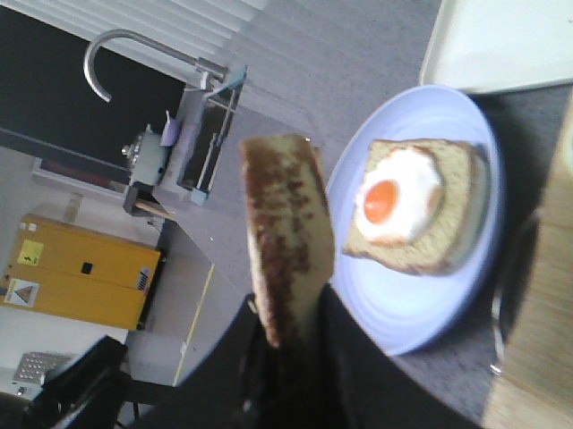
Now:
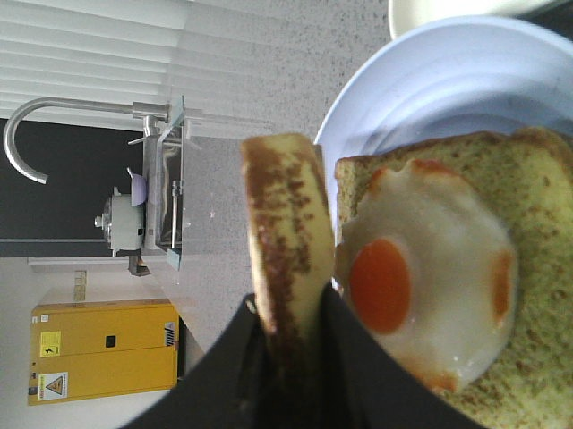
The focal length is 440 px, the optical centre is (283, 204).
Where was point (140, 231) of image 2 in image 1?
[160, 170]
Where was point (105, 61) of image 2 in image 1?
[183, 15]
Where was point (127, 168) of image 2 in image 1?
[166, 111]
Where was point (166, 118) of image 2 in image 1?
[221, 78]
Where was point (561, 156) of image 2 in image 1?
[469, 153]
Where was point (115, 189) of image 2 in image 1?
[149, 125]
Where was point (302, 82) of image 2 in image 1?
[359, 89]
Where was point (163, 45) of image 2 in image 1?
[238, 17]
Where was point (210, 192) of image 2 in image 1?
hidden
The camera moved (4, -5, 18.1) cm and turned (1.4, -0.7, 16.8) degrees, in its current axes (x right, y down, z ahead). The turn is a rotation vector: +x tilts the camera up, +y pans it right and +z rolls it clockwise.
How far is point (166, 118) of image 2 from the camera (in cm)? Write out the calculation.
Match in image 1: (221, 78)
Lens distortion: small
With the camera's turn undone = (221, 78) rotated by (-1.4, 0.7, -16.8) degrees = (195, 112)
Parallax in x = 195 - 166 = 29 px
Pixels from centre = 195 - 283 = -88 px
Depth = (focal length · move right - pixels from centre · move ahead) / parallax = (440 · 4 - (-88) · 18.1) / 29 = (1760 - (-1592.8)) / 29 = 3352.8 / 29 = 115.6 cm
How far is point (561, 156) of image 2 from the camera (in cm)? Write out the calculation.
Match in image 1: (469, 153)
Lens distortion: small
With the camera's turn undone = (469, 153) rotated by (-1.4, 0.7, -16.8) degrees = (453, 111)
Parallax in x = 453 - 561 = -108 px
Pixels from centre = 453 - 283 = 170 px
Depth = (focal length · move right - pixels from centre · move ahead) / parallax = (440 · 4 - 170 · 18.1) / (-108) = (1760 - 3077) / (-108) = -1317 / (-108) = 12.2 cm
